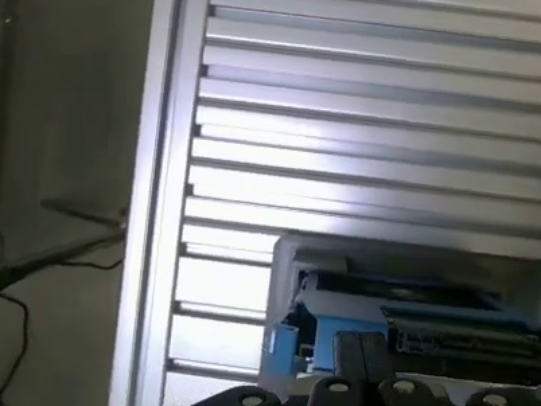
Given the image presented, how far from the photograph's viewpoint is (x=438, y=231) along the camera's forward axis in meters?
0.339

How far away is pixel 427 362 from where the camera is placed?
0.191 meters

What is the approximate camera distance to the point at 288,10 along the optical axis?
34.4 cm

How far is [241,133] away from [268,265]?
0.292ft

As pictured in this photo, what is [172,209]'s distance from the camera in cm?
36.0

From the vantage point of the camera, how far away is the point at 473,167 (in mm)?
334

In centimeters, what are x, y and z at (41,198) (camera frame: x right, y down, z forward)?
(-51.0, -1.2, 123.0)

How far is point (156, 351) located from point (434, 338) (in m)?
0.224

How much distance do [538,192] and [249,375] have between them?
226 millimetres

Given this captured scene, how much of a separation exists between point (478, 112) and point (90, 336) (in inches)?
44.16

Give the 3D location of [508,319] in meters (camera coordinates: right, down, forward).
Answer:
(0.102, 0.050, 0.221)

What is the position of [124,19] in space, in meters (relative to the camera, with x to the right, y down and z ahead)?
(-0.319, -0.405, 1.180)

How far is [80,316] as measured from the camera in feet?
4.089

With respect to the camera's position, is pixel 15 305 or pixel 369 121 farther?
pixel 15 305

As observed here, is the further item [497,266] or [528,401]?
[497,266]

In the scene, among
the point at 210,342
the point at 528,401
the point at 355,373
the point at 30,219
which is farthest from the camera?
the point at 30,219

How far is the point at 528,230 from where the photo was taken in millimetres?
333

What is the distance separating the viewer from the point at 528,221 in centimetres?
33.2

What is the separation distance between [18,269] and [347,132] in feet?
1.101

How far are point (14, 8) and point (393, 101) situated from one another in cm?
114.9

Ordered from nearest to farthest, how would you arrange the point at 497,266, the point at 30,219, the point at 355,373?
the point at 355,373
the point at 497,266
the point at 30,219

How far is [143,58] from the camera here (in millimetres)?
1180

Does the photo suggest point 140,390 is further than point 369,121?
Yes
